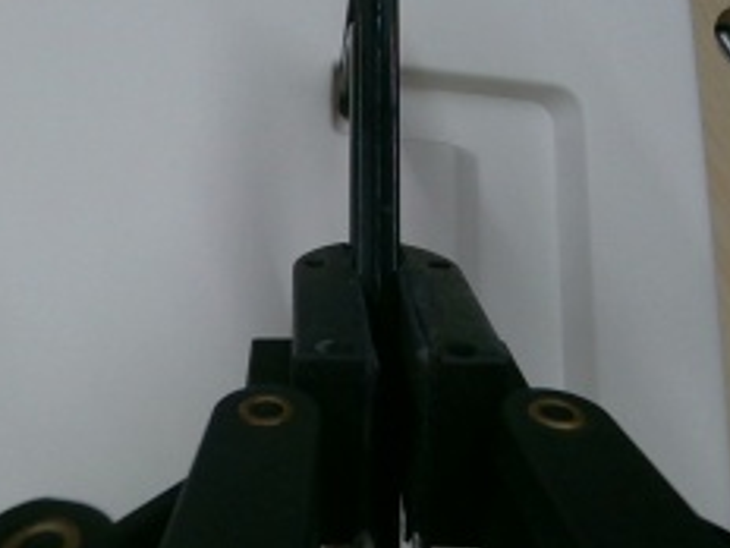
which is deeper the point at 83,417 or the point at 489,29
=> The point at 489,29
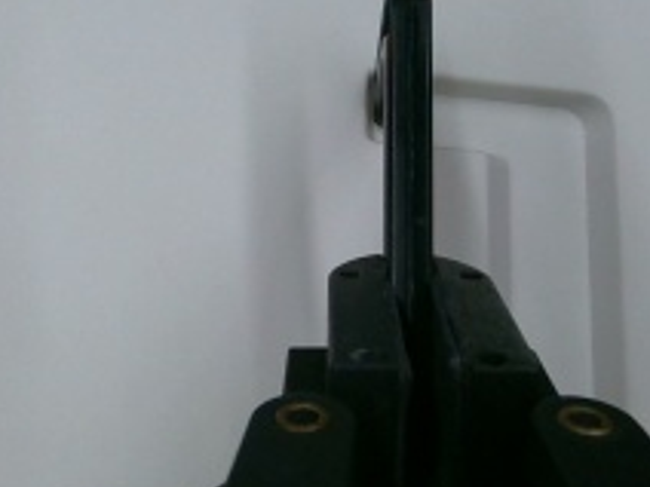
which is deeper the point at 354,317 or the point at 648,460
=> The point at 354,317
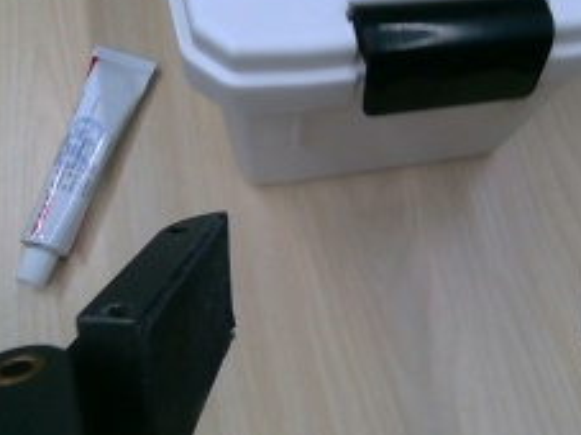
which is deeper the point at 93,98 or the point at 121,344
=> The point at 93,98
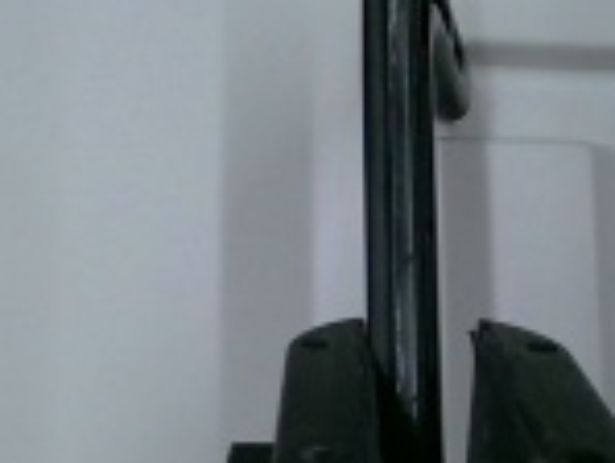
which is deeper the point at 398,64 or the point at 10,121
=> The point at 10,121
